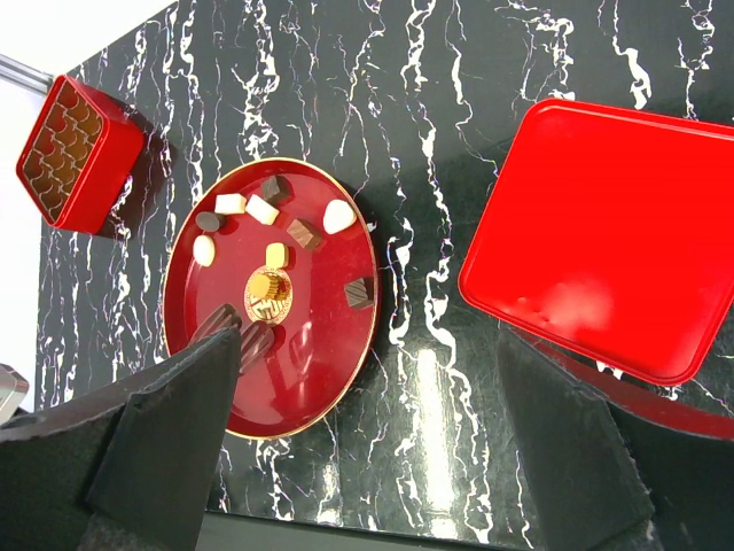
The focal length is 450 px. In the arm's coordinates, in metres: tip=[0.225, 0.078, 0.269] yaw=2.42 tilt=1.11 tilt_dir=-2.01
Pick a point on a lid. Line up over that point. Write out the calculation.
Lid: at (602, 247)
Going straight down, the gripper lands at: (522, 346)
Error right in the image ≈ 0.066 m
Error up in the image ≈ 0.077 m
Image right, in the arm's axes = (cos(yaw), sin(yaw)) = (cos(2.42), sin(2.42)) = (-0.751, 0.661)
Image up, in the arm's axes = (-sin(yaw), cos(yaw)) = (-0.661, -0.751)
Move = error right × image right + error up × image up = 0.066 × (-0.751, 0.661) + 0.077 × (-0.661, -0.751) = (-0.100, -0.014) m
Target = tip + move = (0.225, 0.078) + (-0.100, -0.014) = (0.125, 0.064) m
Distance to move = √((-0.100)² + (-0.014)²) = 0.101 m
Lined up to begin with (within 0.02 m)? 0.101 ≥ 0.02, so no
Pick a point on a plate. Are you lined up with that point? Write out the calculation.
Plate: at (310, 367)
Going straight down, the gripper lands at: (522, 346)
Error right in the image ≈ -0.214 m
Error up in the image ≈ -0.019 m
Image right, in the arm's axes = (cos(yaw), sin(yaw)) = (cos(2.42), sin(2.42)) = (-0.751, 0.661)
Image up, in the arm's axes = (-sin(yaw), cos(yaw)) = (-0.661, -0.751)
Move = error right × image right + error up × image up = -0.214 × (-0.751, 0.661) + (-0.019) × (-0.661, -0.751) = (0.173, -0.127) m
Target = tip + move = (0.225, 0.078) + (0.173, -0.127) = (0.398, -0.049) m
Distance to move = √(0.173² + (-0.127)²) = 0.215 m
Lined up (within 0.02 m)? 0.215 ≥ 0.02, so no
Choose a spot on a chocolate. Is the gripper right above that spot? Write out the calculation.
Chocolate: at (358, 292)
Going straight down, the gripper lands at: (522, 346)
Error right in the image ≈ -0.145 m
Error up in the image ≈ 0.054 m
Image right, in the arm's axes = (cos(yaw), sin(yaw)) = (cos(2.42), sin(2.42)) = (-0.751, 0.661)
Image up, in the arm's axes = (-sin(yaw), cos(yaw)) = (-0.661, -0.751)
Move = error right × image right + error up × image up = -0.145 × (-0.751, 0.661) + 0.054 × (-0.661, -0.751) = (0.073, -0.136) m
Target = tip + move = (0.225, 0.078) + (0.073, -0.136) = (0.298, -0.058) m
Distance to move = √(0.073² + (-0.136)²) = 0.154 m
Lined up (within 0.02 m)? 0.154 ≥ 0.02, so no
